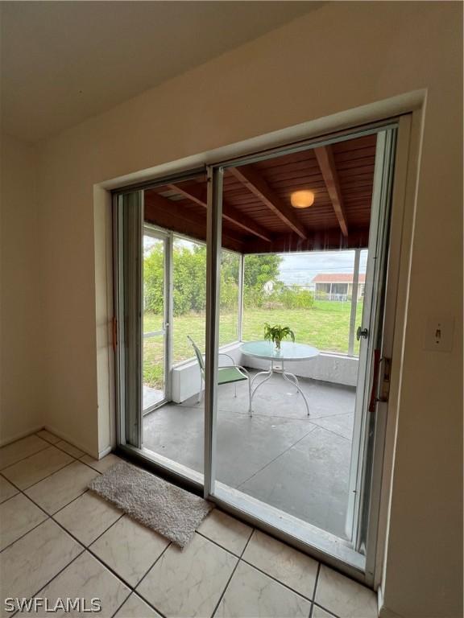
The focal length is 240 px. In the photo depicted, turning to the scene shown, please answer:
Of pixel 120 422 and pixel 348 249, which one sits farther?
pixel 120 422

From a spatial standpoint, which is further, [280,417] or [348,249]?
[280,417]

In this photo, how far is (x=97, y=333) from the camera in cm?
181

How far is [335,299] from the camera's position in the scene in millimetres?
1569

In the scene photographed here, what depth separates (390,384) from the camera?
1.02m

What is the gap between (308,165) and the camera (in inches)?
60.1

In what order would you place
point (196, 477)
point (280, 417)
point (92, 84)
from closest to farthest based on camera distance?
point (92, 84) → point (196, 477) → point (280, 417)

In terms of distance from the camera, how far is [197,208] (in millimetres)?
2016

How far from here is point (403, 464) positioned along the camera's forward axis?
915 mm

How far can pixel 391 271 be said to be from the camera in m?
1.00

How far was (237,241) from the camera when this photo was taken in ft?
7.39

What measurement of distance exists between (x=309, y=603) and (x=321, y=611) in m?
0.05

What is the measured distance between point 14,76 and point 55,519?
2525mm

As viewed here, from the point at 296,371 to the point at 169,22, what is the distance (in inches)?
95.1

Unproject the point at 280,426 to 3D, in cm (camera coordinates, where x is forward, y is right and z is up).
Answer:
(229, 47, -113)

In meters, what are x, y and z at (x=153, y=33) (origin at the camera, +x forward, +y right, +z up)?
(1.08, -0.35, 1.24)

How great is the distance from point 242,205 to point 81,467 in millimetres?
2438

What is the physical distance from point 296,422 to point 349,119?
7.58ft

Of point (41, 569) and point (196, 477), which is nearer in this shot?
point (41, 569)

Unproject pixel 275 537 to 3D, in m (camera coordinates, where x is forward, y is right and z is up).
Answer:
(1.31, 0.24, -1.25)

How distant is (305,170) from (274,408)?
7.22ft

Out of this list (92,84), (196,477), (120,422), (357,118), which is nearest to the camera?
(357,118)

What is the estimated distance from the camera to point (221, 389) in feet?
9.65
